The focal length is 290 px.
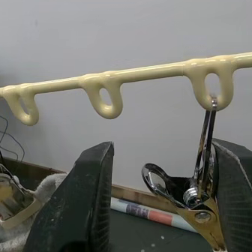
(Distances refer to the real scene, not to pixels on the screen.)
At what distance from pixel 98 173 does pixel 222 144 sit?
4.5 cm

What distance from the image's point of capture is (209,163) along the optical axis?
108mm

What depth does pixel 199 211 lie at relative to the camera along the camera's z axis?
11.8cm

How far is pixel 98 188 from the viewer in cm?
7.3

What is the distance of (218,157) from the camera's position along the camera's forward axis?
9.7 centimetres

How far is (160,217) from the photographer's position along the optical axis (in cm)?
104.4

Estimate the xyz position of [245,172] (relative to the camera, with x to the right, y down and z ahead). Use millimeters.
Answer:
(31, 12, 75)

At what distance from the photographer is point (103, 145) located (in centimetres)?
9.8

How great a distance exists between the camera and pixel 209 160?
10.9cm

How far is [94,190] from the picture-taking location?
71mm

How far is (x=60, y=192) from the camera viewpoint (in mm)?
73

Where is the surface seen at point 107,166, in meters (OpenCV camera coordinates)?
(-0.006, 0.012, 0.089)

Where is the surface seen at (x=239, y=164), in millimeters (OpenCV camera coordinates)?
(31, 10, 78)
